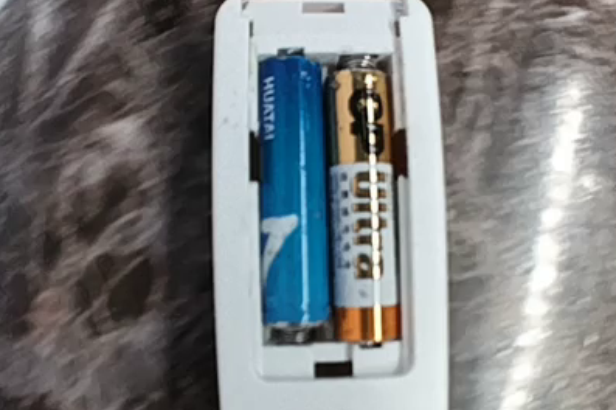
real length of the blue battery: 1.7 inches
